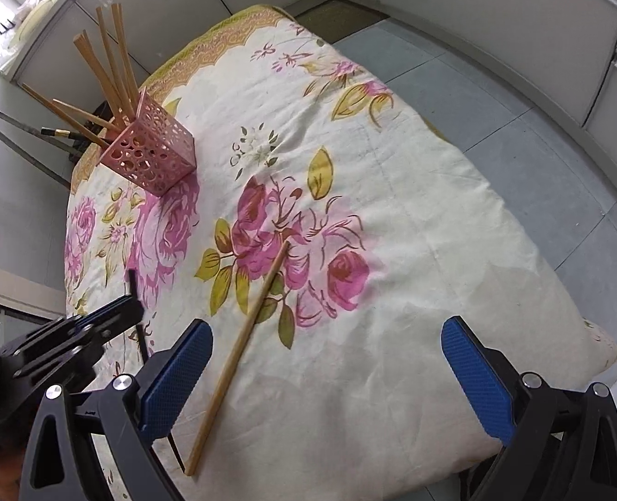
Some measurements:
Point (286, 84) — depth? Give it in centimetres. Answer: 29
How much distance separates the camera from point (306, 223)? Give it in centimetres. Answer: 22
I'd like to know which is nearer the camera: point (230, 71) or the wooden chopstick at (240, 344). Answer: wooden chopstick at (240, 344)
